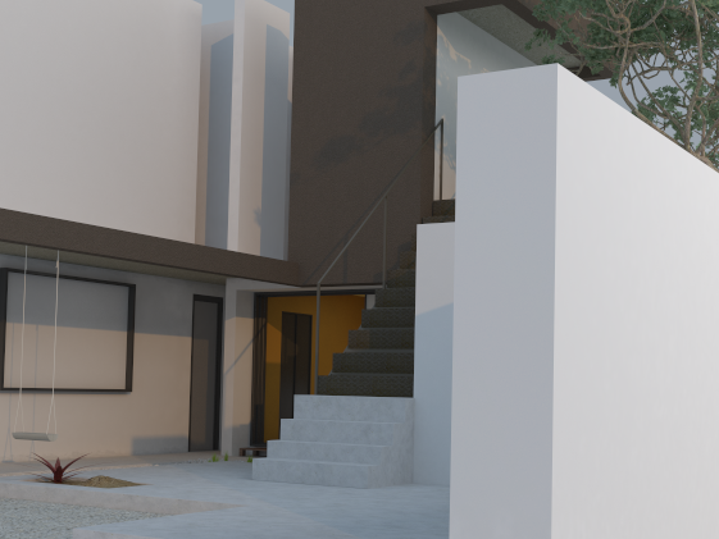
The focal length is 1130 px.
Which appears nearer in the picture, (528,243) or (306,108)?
(528,243)

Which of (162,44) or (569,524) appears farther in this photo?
(162,44)

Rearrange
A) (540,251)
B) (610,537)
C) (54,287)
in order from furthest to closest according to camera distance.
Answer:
(54,287)
(610,537)
(540,251)

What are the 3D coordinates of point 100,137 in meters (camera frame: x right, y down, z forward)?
(-3.00, -1.53, 13.23)

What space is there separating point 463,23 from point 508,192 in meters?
8.77

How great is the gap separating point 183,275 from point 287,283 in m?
1.61

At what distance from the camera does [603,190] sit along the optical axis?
17.8 feet

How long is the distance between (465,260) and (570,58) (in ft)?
34.3

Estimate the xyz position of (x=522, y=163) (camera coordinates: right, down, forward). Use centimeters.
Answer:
(72, -47, 501)

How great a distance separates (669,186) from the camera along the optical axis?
6362mm

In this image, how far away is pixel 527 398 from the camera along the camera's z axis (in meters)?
4.88

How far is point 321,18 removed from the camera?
43.7ft

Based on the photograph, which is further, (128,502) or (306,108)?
(306,108)

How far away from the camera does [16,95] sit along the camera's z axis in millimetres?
12188

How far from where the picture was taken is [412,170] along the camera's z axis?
40.9 feet

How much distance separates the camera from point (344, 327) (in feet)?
52.6

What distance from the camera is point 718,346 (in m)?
7.20

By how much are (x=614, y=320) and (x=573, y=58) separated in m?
10.0

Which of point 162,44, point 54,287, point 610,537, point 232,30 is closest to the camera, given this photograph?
point 610,537

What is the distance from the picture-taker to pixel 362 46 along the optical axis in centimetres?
1297

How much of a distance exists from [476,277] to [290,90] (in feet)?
39.0

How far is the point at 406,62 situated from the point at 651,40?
114 inches

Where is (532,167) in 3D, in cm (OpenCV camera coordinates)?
(76, -45, 498)
